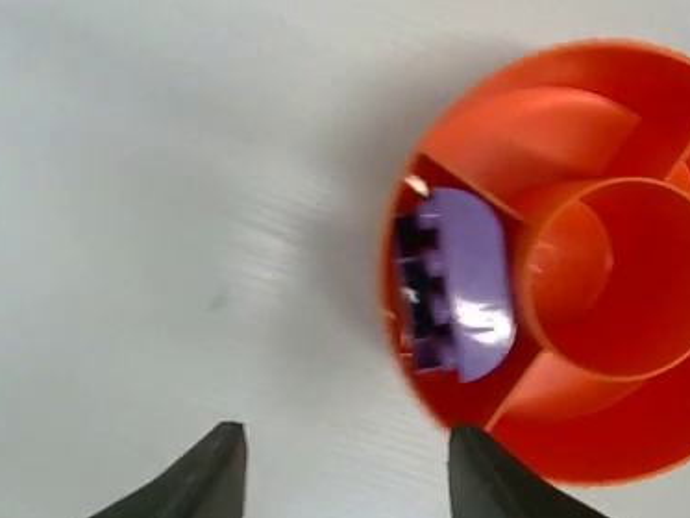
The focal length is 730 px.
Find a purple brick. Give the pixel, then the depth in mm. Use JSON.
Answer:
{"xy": [454, 283], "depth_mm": 233}

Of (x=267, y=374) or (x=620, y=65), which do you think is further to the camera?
(x=267, y=374)

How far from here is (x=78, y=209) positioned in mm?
333

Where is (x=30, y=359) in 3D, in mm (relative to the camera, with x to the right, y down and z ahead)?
(-146, 47, 337)

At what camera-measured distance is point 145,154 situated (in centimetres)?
33.2

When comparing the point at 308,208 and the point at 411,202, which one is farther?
the point at 308,208

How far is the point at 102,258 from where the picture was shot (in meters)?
0.34

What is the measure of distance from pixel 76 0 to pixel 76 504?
229mm

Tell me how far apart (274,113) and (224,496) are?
0.781 ft

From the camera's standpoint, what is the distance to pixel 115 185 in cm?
33.3

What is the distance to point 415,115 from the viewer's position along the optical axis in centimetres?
33.2

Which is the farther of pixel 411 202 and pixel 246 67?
pixel 246 67

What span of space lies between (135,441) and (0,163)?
0.14 meters

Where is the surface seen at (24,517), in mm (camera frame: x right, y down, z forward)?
(-154, 124, 341)

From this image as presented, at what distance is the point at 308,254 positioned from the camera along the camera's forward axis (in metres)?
0.34

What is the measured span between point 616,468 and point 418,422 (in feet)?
0.35

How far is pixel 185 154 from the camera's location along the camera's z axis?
1.090 ft

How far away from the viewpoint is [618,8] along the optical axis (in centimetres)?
32.9
